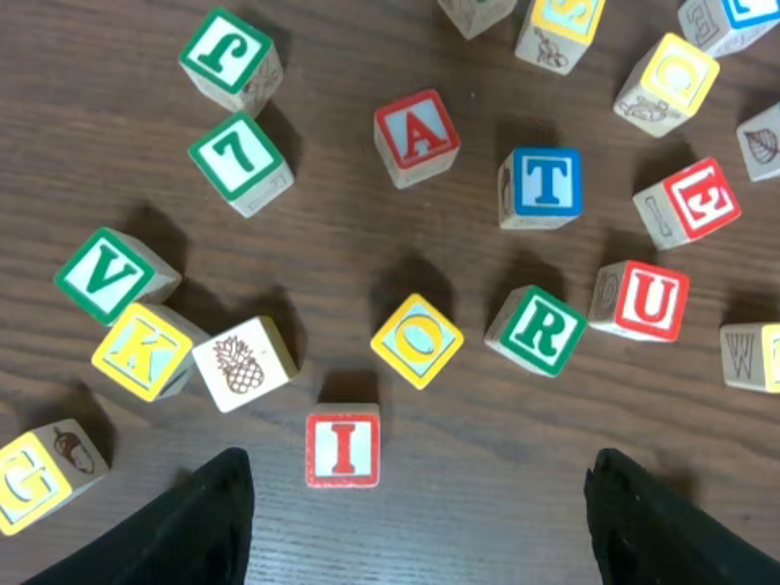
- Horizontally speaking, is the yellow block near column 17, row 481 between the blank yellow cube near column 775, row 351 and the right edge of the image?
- no
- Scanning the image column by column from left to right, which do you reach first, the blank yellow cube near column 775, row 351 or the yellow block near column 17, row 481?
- the yellow block
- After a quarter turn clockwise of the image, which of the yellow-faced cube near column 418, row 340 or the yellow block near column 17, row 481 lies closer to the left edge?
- the yellow block
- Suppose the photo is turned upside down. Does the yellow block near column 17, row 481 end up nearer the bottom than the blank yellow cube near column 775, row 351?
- no
